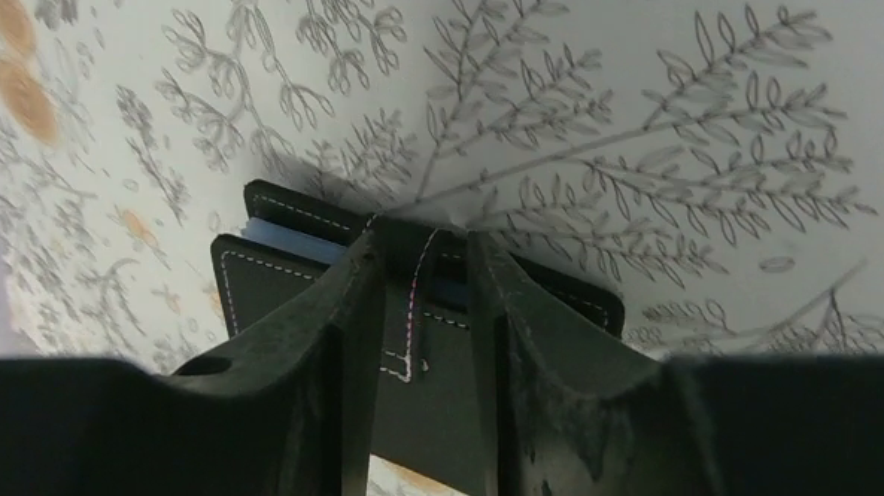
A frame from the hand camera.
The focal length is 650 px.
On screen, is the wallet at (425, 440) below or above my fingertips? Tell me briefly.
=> In the image, the wallet at (425, 440) is below the fingertips.
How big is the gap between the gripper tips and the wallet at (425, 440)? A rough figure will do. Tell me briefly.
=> The gap from the gripper tips to the wallet at (425, 440) is around 7 centimeters.
